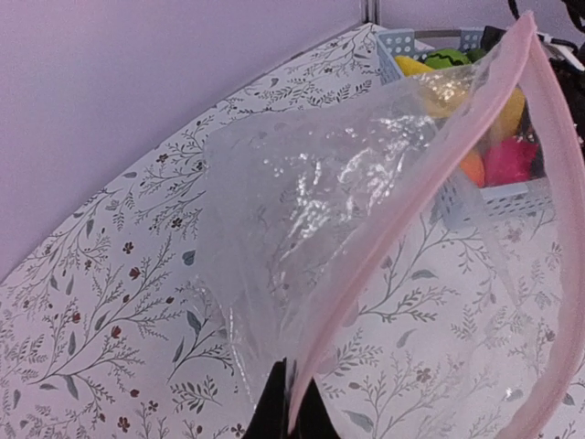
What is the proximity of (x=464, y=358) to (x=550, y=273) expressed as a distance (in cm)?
13.9

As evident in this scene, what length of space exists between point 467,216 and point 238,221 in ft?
0.820

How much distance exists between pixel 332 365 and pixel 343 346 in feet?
0.066

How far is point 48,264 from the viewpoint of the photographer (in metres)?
0.369

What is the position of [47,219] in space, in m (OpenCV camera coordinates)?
(-0.385, 0.007, 0.395)

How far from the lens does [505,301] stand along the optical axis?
0.815ft

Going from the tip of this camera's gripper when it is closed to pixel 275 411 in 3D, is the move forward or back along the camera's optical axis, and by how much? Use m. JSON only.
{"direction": "back", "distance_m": 0.028}

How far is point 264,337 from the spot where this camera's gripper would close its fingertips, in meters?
0.189

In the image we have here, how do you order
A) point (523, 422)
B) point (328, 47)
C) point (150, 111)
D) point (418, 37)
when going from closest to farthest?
1. point (523, 422)
2. point (418, 37)
3. point (150, 111)
4. point (328, 47)

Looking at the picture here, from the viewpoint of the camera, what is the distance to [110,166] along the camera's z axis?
1.412ft

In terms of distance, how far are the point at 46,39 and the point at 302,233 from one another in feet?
1.282

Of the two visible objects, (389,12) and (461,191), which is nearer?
(461,191)

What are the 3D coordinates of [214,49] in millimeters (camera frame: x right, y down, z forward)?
(-117, -259, 432)

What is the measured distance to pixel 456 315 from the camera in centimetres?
25.5

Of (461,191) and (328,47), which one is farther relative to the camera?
(328,47)

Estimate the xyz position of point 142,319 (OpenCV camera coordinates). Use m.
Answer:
(-0.162, 0.114, 0.304)

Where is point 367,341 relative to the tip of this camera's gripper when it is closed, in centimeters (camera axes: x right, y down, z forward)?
(7.0, 6.1, 16.6)

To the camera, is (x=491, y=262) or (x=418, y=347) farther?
(x=491, y=262)

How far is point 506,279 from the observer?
259 mm

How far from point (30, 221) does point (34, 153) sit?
11.8cm

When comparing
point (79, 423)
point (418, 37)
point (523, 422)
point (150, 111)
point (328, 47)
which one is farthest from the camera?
point (328, 47)

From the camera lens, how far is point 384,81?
1.363 ft

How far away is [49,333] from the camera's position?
0.310m

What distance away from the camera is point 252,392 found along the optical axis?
0.250 m

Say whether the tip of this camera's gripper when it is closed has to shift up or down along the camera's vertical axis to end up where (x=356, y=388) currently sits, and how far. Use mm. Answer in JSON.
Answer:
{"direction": "down", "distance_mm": 98}

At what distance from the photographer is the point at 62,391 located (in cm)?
26.7

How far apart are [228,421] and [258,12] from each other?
1.815 ft
